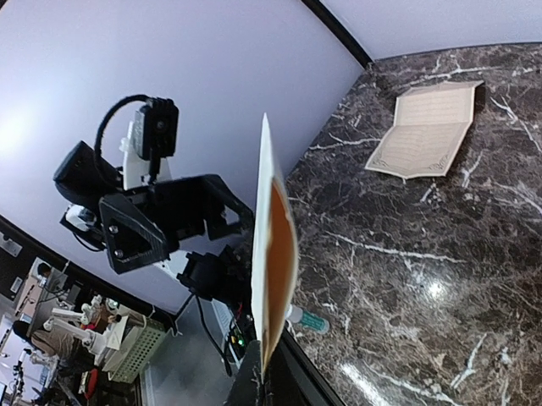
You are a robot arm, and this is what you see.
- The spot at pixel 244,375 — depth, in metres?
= 0.070
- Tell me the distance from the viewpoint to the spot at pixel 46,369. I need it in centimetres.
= 239.3
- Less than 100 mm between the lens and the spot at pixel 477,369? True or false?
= False
